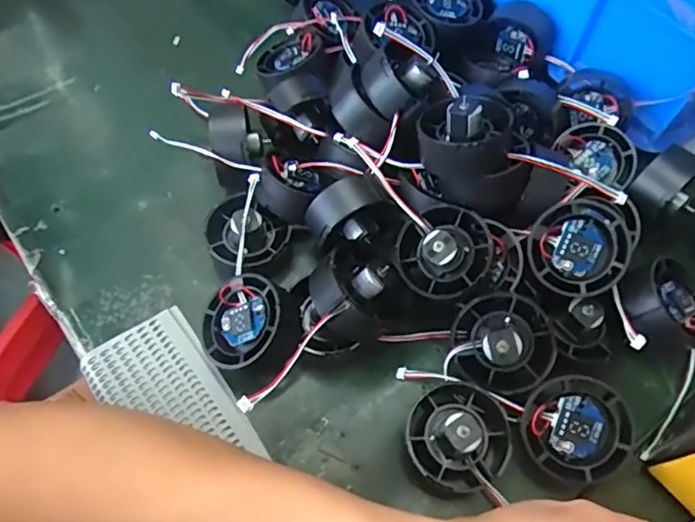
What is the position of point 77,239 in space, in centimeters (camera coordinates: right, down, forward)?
(-17.6, -1.4, 36.3)

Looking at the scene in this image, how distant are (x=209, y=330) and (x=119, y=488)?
98 mm

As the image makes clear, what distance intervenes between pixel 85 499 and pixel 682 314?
0.317m

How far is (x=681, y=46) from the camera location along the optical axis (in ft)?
1.102

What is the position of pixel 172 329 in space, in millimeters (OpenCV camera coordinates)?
(-106, 41, 337)

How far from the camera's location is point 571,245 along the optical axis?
0.311 meters

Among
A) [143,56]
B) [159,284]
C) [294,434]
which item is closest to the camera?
[294,434]

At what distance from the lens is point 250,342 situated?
0.992ft

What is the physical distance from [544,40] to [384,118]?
0.521ft

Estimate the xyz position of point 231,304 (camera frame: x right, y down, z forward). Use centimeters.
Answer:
(-6.6, 2.5, 31.5)

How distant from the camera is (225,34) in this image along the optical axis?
48.8 centimetres

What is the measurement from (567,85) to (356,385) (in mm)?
251

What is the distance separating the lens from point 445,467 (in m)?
0.283

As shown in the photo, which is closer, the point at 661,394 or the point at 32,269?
the point at 661,394

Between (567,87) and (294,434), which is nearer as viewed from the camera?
(294,434)

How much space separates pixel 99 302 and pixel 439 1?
31.8 centimetres

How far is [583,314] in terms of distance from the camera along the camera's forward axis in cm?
31.1

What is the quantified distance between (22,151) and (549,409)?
1.292 ft

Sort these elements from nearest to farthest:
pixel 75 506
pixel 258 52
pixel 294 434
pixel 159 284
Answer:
pixel 75 506, pixel 294 434, pixel 159 284, pixel 258 52

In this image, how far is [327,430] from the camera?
0.995 ft

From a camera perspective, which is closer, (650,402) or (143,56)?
(650,402)

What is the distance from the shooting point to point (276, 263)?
0.350m

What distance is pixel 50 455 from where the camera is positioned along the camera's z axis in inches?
9.65
